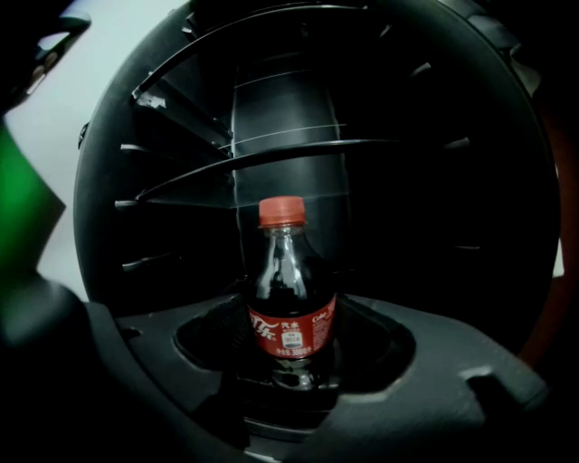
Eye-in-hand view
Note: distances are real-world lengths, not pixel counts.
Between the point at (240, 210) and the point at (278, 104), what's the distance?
12.4 inches.
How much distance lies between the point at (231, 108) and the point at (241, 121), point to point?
2.4 inches.
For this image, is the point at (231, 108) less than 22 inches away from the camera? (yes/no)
Yes.
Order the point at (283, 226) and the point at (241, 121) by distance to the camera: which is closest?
The point at (283, 226).
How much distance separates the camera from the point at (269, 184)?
12.6 inches.
